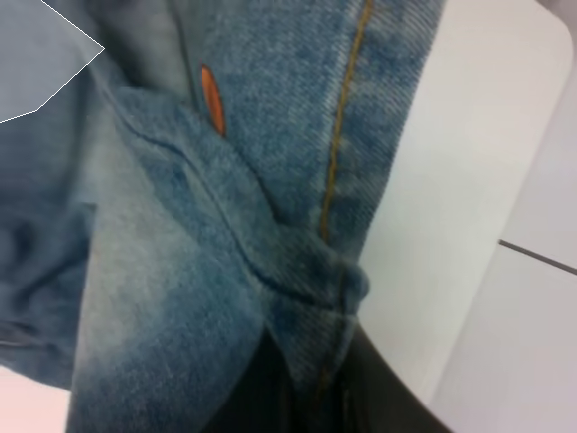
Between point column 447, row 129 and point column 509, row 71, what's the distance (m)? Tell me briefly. Roughly 0.062 metres.
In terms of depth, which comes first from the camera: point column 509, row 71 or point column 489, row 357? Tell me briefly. I'd say point column 509, row 71.
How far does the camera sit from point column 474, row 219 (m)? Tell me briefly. 0.411 metres or so.
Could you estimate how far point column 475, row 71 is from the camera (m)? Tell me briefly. It's about 0.372 metres away.
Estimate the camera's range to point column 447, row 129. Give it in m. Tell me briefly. It's about 0.376 metres away.
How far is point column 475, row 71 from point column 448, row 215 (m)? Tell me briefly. About 0.102 metres.
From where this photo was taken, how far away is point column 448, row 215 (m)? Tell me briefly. Maybe 0.399 metres.
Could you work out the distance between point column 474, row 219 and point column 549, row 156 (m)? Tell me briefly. Around 0.079 metres.
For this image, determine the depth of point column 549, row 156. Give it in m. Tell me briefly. Maybe 0.424 metres.
